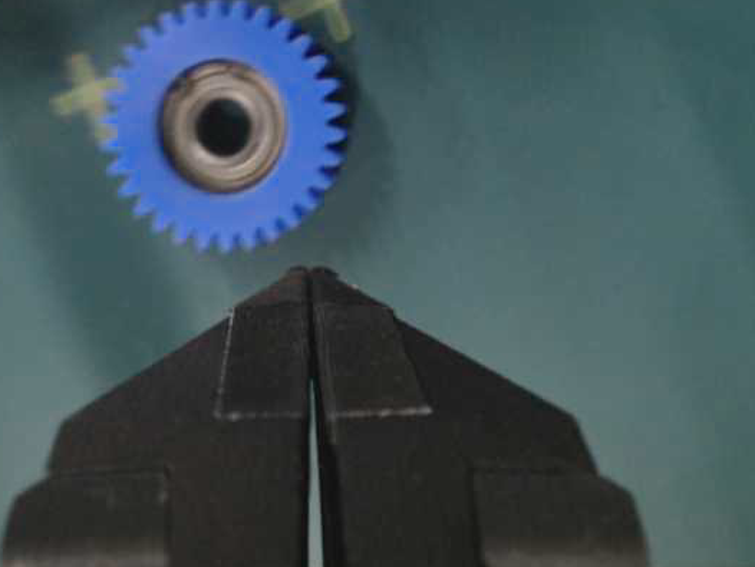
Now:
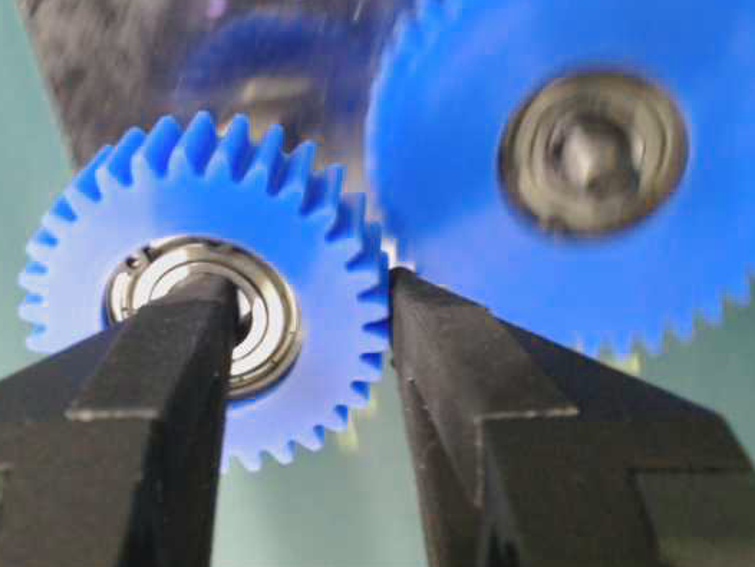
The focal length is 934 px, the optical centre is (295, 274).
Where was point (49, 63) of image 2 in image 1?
out of view
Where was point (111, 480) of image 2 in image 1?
on the gripper
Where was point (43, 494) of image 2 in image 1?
on the gripper
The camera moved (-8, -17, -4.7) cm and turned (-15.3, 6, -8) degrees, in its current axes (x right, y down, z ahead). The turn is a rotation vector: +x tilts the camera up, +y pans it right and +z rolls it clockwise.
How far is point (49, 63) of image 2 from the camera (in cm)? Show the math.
In image 1: out of view, so can't triangulate
Depth ≈ 22.6 cm
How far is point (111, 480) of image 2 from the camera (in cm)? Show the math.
In image 1: it moves with the camera, so can't triangulate
Depth ≈ 8.4 cm
